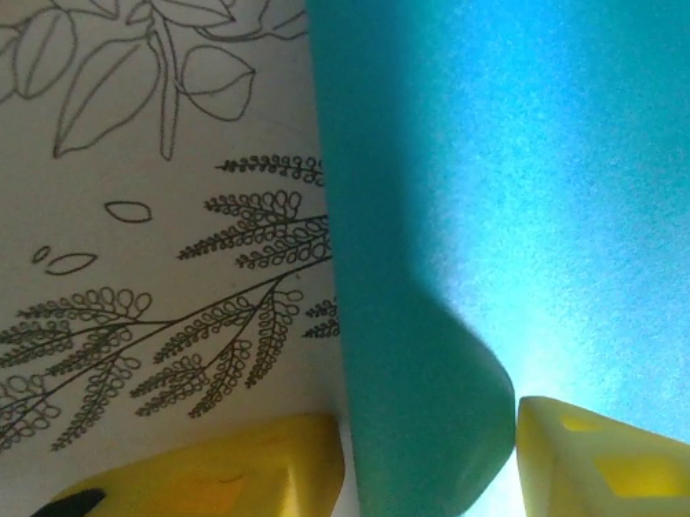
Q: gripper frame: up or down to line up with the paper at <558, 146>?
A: The gripper should go up.
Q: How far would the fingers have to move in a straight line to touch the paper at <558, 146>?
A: Looks like 53 millimetres.
